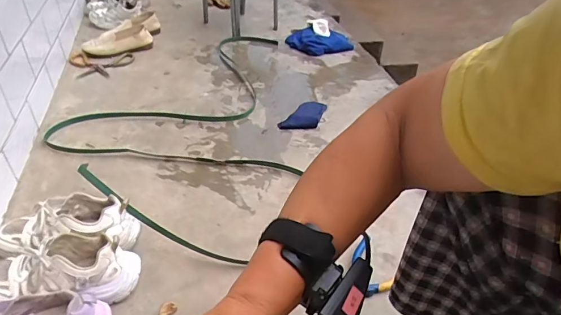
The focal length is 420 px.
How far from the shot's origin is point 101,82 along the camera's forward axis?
1.228 meters

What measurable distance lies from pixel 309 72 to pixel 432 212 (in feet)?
3.175

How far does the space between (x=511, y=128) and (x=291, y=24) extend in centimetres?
149.6

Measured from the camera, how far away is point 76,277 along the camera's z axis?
60.3 cm

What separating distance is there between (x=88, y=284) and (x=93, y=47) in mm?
968

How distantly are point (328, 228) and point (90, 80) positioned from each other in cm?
112.0

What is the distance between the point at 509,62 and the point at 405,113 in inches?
4.25

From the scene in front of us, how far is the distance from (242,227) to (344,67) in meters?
0.764

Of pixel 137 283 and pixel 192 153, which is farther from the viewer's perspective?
pixel 192 153

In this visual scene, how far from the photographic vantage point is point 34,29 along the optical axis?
108.8cm

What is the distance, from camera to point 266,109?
113.9 centimetres

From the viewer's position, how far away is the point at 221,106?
1.152 metres

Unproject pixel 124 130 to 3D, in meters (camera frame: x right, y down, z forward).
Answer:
(-0.389, -0.066, 1.039)

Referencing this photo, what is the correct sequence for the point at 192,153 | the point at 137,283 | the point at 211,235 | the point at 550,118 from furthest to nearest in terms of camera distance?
the point at 192,153, the point at 211,235, the point at 137,283, the point at 550,118

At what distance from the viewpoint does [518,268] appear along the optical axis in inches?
13.42

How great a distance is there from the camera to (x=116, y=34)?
1355 millimetres

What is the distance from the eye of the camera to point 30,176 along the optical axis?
0.875 metres

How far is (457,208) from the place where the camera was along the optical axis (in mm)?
377

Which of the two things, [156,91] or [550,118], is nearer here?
[550,118]

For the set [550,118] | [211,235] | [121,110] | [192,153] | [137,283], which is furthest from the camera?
[121,110]

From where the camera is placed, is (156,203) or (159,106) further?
(159,106)

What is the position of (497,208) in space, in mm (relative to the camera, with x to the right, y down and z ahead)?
(175, 41, 334)

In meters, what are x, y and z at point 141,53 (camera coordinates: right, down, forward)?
(-0.466, -0.349, 1.414)
